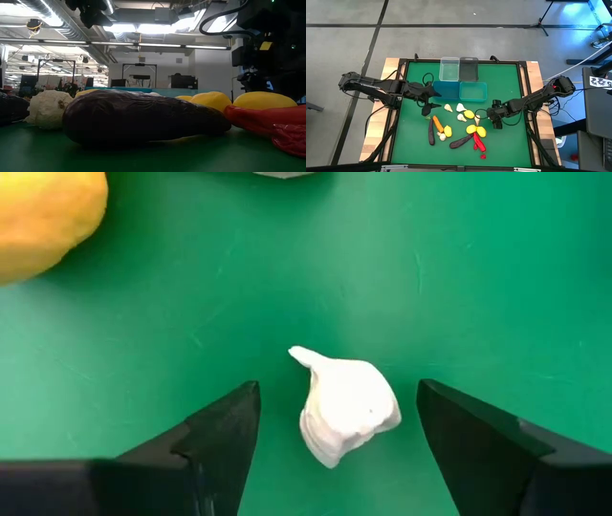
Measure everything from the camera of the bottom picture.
The end effector points straight at the lemon at (43,220) after shifting 0.088 metres left and 0.058 metres up.
